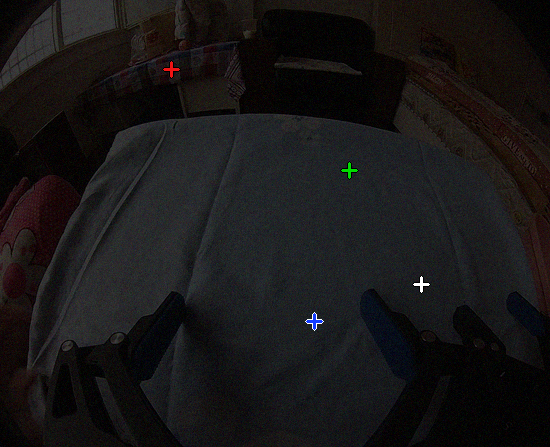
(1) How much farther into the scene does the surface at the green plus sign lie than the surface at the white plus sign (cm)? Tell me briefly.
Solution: Approximately 5.9 cm.
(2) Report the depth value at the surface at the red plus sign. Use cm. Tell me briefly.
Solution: It's 85.0 cm away.
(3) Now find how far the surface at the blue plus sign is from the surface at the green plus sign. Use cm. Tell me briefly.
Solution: Around 13.5 cm.
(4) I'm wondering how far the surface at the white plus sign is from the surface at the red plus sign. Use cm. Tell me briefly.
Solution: Around 142.1 cm.
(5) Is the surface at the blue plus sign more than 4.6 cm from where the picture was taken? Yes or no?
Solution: Yes
